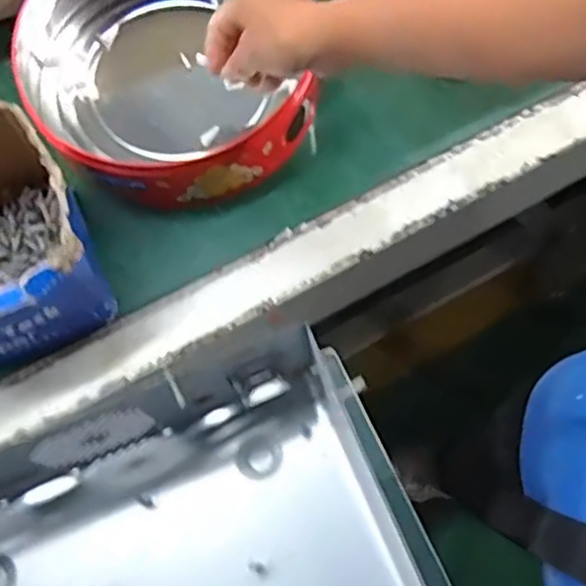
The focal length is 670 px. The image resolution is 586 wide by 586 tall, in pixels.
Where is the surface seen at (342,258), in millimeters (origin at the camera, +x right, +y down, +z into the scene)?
(42, -27, 551)

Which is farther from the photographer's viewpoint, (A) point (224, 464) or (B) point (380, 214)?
(B) point (380, 214)

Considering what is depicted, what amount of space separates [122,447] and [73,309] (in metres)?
0.106

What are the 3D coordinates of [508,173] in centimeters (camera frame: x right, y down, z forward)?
(18.5, -10.1, 56.6)

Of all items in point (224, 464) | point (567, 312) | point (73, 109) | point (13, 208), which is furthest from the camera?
point (567, 312)

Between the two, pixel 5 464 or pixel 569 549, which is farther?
pixel 5 464

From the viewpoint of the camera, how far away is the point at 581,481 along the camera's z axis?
0.391m

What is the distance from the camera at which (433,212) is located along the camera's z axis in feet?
1.823

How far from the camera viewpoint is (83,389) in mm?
515

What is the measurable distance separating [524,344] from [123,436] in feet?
3.277

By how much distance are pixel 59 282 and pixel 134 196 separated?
157 millimetres

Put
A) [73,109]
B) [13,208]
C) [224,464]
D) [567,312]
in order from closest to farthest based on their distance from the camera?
1. [224,464]
2. [13,208]
3. [73,109]
4. [567,312]

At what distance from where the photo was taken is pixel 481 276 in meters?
1.244

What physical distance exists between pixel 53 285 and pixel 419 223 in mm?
285

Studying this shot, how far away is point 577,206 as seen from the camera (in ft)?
3.707

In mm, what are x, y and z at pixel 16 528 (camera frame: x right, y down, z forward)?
(-192, 165, 472)

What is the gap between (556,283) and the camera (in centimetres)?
122.5

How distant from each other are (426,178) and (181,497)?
0.324m

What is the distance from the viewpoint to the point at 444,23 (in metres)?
0.368

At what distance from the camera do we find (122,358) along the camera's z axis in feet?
1.710

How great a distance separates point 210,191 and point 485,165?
234 mm

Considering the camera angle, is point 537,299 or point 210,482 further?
point 537,299

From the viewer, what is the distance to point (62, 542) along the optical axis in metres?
0.474
